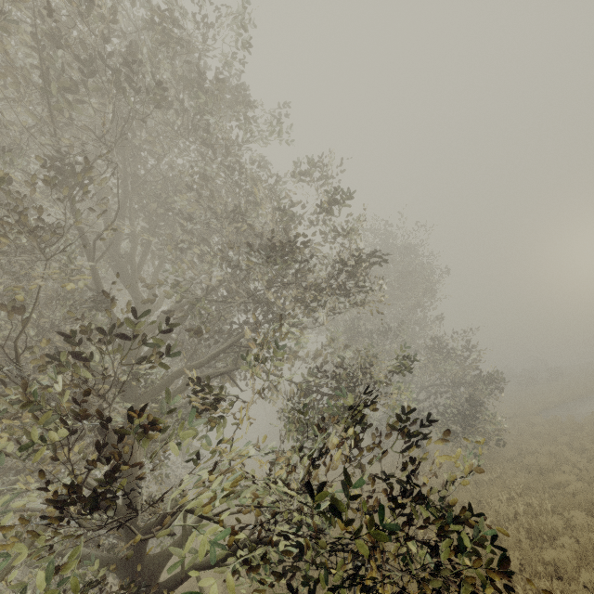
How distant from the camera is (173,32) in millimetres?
5391

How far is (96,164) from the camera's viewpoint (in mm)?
7684

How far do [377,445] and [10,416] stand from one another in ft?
17.4

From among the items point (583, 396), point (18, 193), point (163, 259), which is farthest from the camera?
point (583, 396)

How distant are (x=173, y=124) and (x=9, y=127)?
11.7ft

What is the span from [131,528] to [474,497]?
13.5m

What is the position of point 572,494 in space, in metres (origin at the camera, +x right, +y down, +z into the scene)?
(9.43, 6.76, 10.18)

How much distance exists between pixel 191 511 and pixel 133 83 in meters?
6.84

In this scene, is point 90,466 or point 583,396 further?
point 583,396

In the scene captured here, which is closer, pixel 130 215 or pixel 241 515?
pixel 130 215

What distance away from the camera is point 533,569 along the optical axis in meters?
7.27

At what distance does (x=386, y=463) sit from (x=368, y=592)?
1870 centimetres

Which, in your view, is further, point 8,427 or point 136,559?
point 136,559

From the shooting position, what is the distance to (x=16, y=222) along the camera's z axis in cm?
375

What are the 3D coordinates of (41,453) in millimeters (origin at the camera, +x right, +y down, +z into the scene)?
(-2403, 1470, 2791)

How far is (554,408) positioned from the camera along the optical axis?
957 inches

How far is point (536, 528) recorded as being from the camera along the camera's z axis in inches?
330

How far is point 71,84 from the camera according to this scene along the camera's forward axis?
4742 millimetres

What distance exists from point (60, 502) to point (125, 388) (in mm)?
4109

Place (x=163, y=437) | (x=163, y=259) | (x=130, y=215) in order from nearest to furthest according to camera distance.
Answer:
(x=163, y=437) → (x=130, y=215) → (x=163, y=259)

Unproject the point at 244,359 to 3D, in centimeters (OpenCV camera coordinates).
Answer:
(-89, 107, 505)

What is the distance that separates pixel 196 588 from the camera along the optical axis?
10406 mm

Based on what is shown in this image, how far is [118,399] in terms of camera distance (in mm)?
6297
